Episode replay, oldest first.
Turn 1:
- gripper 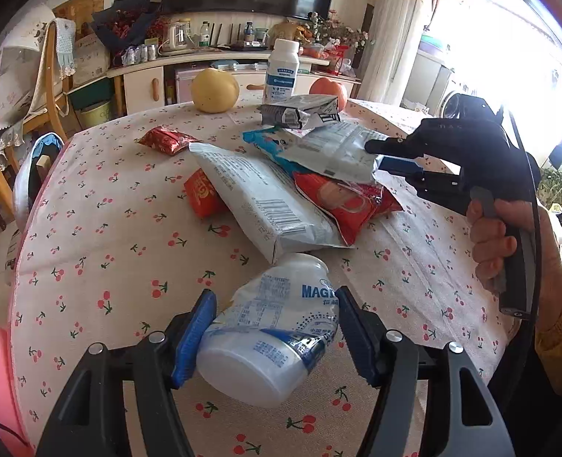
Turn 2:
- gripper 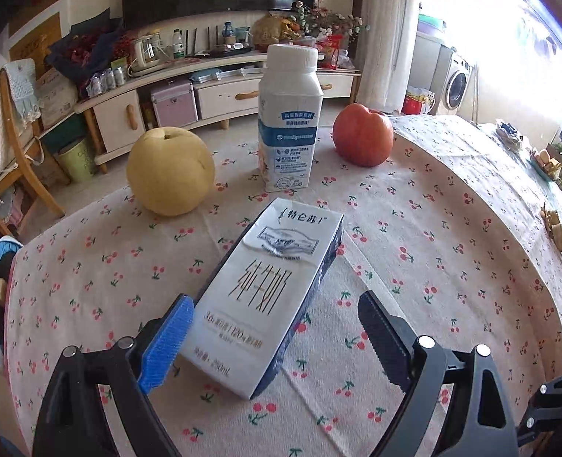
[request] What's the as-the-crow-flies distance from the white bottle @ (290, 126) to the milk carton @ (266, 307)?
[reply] Around 13.5cm, point to point.
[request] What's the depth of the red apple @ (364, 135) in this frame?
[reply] 22.6cm from the camera.
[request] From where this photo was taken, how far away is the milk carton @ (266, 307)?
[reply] Looks like 11.3cm.
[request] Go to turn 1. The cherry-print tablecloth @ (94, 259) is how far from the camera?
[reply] Depth: 13.7cm.
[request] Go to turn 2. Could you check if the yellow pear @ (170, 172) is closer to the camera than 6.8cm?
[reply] no
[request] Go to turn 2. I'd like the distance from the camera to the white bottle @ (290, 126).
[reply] Close to 16.8cm.
